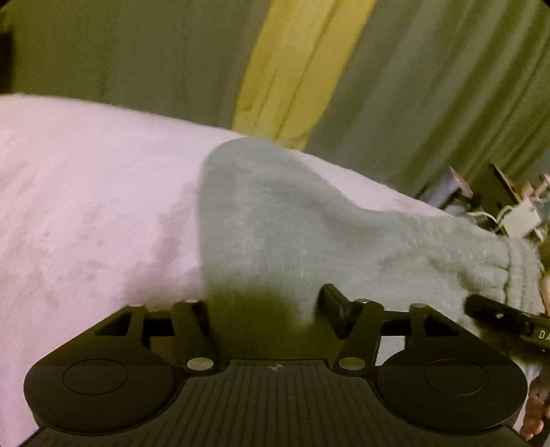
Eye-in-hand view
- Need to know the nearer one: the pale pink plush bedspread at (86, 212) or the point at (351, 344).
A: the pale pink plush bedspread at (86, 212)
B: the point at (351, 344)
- B
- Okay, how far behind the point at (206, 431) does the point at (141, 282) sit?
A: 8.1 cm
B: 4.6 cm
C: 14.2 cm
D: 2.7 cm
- C
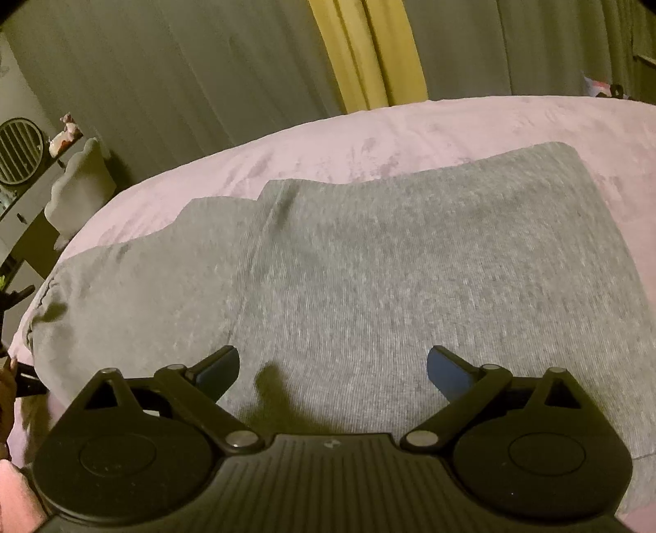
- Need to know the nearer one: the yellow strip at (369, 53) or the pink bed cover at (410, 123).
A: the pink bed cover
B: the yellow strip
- A
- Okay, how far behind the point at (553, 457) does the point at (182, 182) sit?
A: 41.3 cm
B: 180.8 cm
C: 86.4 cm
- A
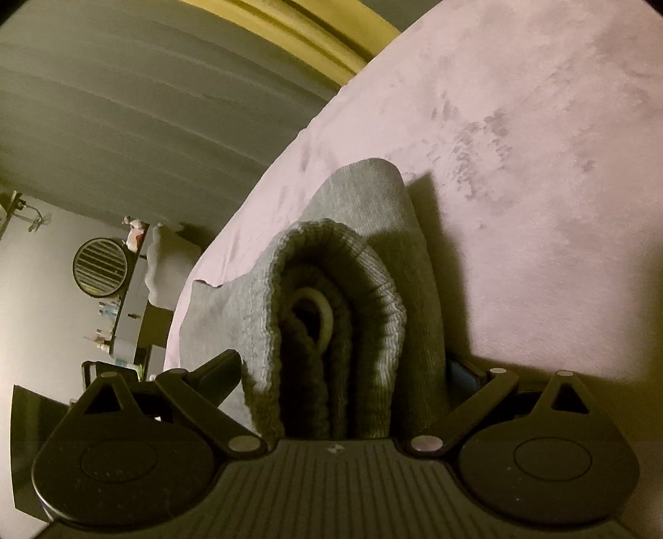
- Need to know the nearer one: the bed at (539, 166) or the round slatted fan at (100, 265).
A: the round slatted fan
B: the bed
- B
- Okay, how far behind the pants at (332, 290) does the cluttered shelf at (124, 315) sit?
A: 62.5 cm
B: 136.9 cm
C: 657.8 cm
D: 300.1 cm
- B
